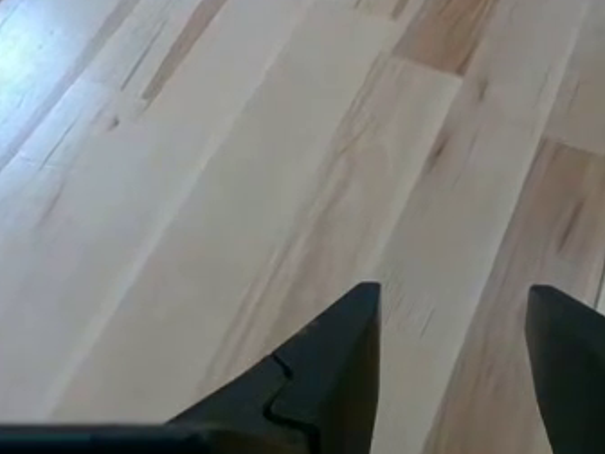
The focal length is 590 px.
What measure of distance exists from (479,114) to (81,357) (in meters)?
0.190

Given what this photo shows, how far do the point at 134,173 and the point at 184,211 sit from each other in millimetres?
32

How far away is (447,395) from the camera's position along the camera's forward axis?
0.206 meters

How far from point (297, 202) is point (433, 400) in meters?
0.098

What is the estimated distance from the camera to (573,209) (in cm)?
22.5

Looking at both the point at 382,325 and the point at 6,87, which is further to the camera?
the point at 6,87

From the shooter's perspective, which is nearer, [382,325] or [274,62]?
[382,325]

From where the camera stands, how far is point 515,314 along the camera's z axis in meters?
0.213

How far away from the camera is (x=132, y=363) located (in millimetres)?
236

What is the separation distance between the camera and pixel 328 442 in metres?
0.064

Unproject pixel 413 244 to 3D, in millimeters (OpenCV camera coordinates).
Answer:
(45, 7, 233)

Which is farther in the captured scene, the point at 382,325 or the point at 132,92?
the point at 132,92

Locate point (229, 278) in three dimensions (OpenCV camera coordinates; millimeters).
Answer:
(-28, 20, 243)

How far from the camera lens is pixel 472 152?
0.245 meters

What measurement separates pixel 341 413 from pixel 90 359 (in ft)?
0.627

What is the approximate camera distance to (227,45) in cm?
29.5

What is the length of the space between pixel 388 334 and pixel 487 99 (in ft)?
0.383

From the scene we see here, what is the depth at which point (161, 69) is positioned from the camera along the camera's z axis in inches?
11.63

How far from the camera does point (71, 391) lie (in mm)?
236

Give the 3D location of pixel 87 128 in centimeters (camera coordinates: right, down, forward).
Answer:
(-9.6, -4.5, 28.8)

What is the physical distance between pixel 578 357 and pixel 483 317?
0.468 ft
